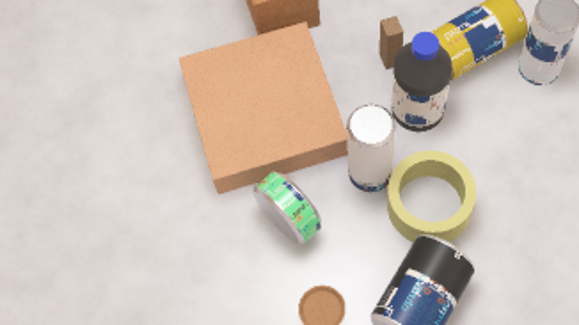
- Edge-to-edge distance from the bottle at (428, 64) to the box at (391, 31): 0.031 m
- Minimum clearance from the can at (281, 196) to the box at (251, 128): 0.015 m
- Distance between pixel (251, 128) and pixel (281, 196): 0.117 m
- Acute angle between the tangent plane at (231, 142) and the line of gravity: 90 deg
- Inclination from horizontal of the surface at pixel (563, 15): 1 deg
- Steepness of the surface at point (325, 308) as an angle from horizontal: 0 deg
